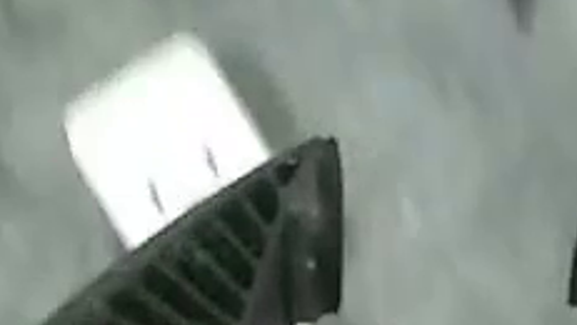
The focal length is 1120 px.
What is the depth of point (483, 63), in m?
0.24
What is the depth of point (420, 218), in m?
0.24
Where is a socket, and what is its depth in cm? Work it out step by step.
Position in the image: (171, 136)
Endpoints: (85, 184), (233, 91)
Size in the image = sqrt((233 - 85)**2 + (184 - 91)**2) = 175 px
Physical size ~ 3.1 cm
Distance from the camera = focal length * physical size / size in the image = 1120 * 3.1 / 175 = 19.8 cm
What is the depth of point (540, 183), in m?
0.25
